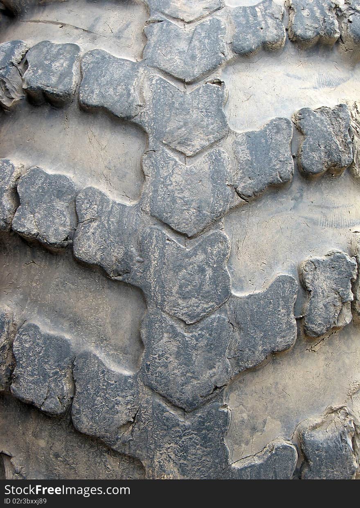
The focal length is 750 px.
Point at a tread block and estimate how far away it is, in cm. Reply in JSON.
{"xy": [186, 358], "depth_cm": 63.3}
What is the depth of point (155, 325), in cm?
63.7
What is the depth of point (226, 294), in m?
0.64
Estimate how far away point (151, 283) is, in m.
0.64
